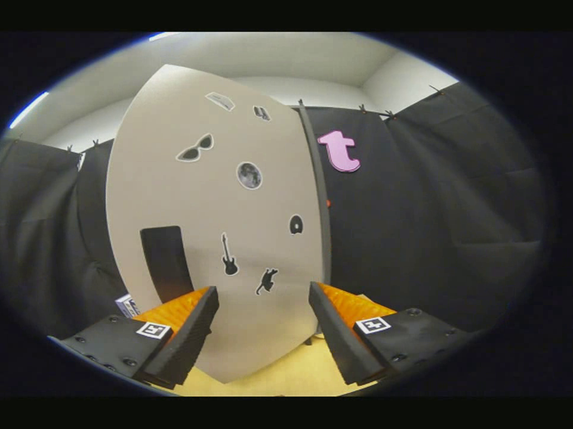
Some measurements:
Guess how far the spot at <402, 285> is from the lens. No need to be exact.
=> approx. 86 cm
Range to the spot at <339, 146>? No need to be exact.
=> approx. 87 cm
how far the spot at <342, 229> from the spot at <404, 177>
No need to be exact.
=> approx. 49 cm
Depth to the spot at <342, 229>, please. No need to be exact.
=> approx. 86 cm
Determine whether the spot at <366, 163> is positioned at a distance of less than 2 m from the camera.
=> yes
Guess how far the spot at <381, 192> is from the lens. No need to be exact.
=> approx. 89 cm
